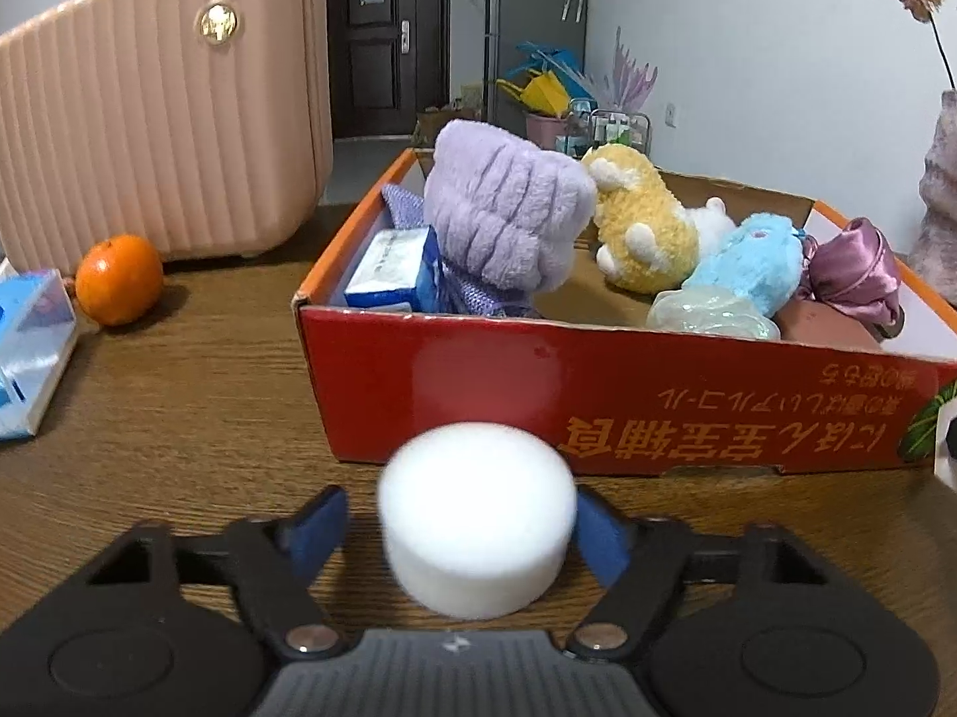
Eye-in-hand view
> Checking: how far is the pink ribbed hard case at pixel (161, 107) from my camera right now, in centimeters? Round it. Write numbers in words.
Twenty-five centimetres
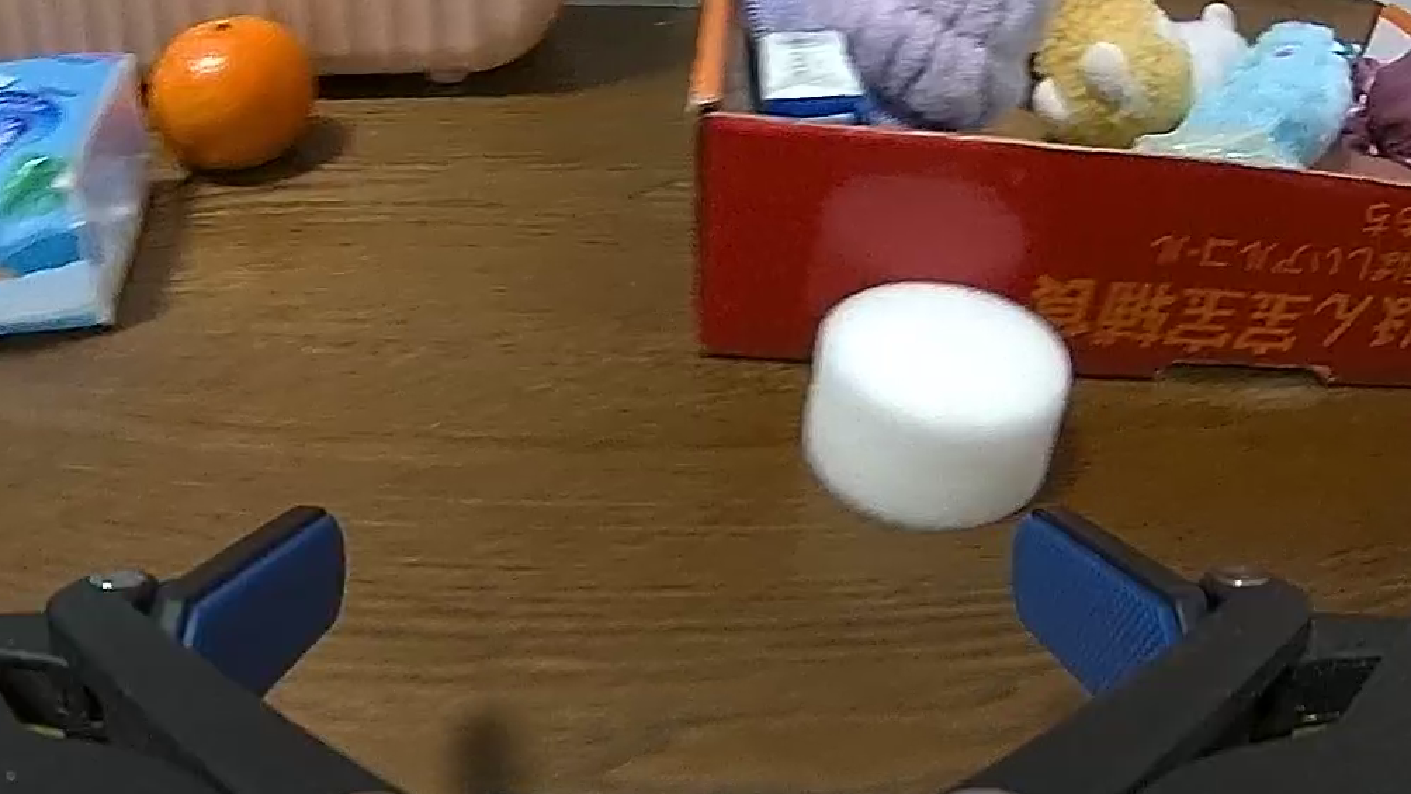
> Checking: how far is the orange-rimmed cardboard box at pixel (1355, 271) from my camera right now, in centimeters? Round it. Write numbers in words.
Twenty-five centimetres
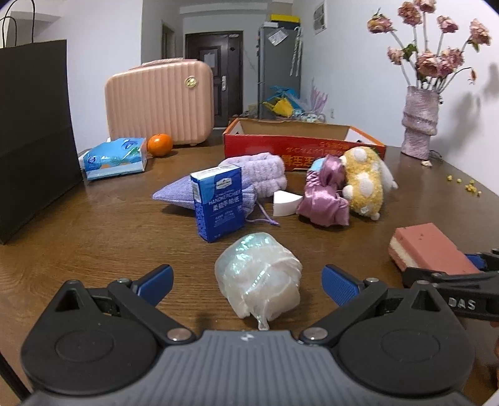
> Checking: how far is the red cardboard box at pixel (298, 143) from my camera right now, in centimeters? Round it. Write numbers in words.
Forty-one centimetres
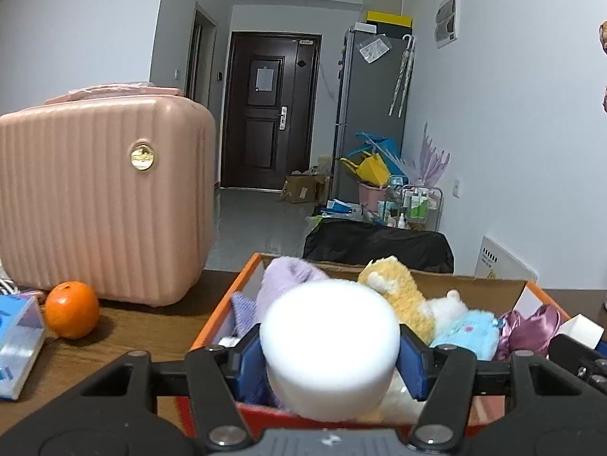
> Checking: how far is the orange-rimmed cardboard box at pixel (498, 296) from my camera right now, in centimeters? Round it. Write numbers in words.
Thirty-nine centimetres
